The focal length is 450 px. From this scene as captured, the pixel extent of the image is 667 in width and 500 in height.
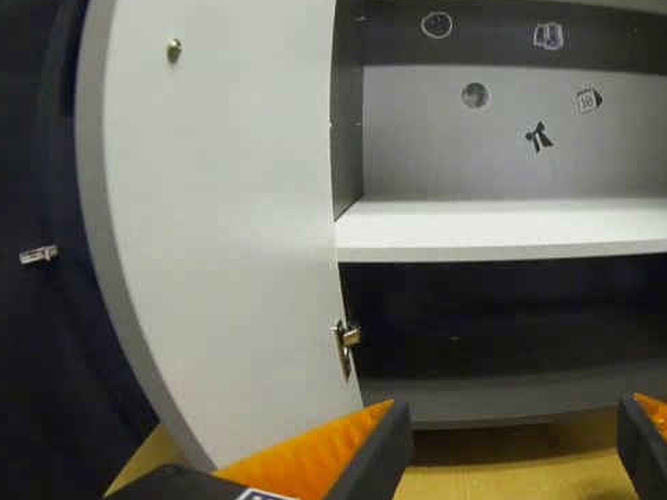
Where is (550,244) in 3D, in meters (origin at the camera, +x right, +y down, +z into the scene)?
(0.179, -0.003, 0.335)

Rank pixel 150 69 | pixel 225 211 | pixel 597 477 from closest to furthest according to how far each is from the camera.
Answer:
1. pixel 150 69
2. pixel 225 211
3. pixel 597 477

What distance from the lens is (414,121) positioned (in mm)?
606

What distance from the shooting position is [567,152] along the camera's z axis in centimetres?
55.2

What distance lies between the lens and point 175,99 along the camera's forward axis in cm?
15.7

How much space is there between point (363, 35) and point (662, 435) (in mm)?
623

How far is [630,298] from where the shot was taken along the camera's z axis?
1.800ft

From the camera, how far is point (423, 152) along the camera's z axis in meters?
0.616

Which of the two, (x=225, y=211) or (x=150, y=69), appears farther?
(x=225, y=211)

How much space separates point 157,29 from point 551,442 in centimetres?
58.0

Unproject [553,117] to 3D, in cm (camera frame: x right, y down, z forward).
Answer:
(30.4, -21.6, 54.2)

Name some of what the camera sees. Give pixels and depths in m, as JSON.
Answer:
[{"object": "open shoe cabinet", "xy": [551, 229], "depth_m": 0.375}]

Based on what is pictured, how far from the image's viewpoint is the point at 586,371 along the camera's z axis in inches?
16.21

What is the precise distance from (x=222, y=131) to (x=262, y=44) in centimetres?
7.1

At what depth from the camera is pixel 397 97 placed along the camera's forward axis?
601 millimetres

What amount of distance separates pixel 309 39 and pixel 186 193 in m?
0.189

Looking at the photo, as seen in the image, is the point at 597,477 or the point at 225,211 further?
the point at 597,477

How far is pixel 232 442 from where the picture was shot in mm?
189
